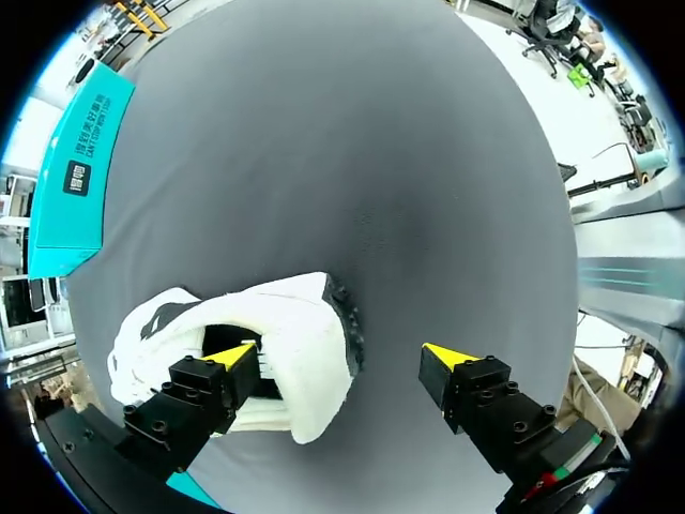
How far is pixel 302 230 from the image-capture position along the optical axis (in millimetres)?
183

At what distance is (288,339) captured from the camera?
0.262 ft

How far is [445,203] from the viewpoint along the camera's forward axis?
17.6 centimetres

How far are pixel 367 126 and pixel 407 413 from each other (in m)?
0.275

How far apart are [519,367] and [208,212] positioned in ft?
1.199

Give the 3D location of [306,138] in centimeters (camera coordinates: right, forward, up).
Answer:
(-3.1, 18.3, 11.3)

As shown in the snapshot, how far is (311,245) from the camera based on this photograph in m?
0.183

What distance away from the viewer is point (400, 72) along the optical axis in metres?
0.177

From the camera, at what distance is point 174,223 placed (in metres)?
0.191

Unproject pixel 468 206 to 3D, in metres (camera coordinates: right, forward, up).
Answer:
(0.114, 0.174, 0.050)

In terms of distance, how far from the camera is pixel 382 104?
7.02 inches

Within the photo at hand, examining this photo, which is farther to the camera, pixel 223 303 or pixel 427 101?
pixel 427 101

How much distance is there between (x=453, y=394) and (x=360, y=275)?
4.80 inches

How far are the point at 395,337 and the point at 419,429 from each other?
117 mm

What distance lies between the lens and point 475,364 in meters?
0.072

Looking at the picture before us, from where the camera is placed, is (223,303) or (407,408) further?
(407,408)

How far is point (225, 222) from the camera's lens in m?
0.187

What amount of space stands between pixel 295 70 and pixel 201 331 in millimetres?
271

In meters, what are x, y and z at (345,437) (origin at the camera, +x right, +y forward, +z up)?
(0.005, 0.183, -0.180)

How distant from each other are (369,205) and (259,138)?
0.125 meters
